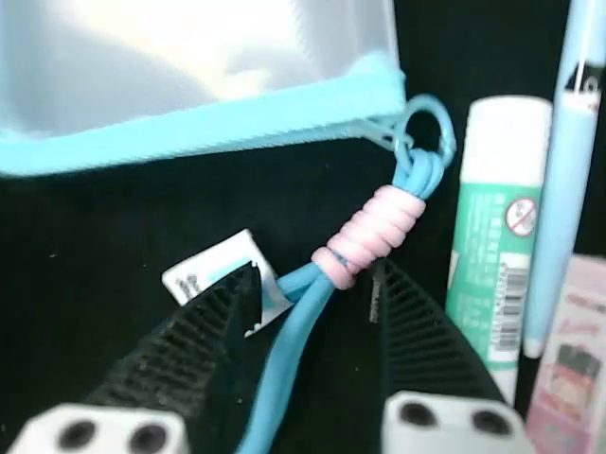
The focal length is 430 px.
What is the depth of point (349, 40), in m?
0.136
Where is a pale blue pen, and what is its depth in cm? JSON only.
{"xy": [568, 142], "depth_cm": 11.8}
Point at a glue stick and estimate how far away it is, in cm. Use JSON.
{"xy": [497, 236], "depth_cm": 11.7}
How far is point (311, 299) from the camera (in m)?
0.131
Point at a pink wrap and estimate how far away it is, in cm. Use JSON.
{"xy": [374, 233], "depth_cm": 12.9}
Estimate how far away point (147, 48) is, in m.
0.145
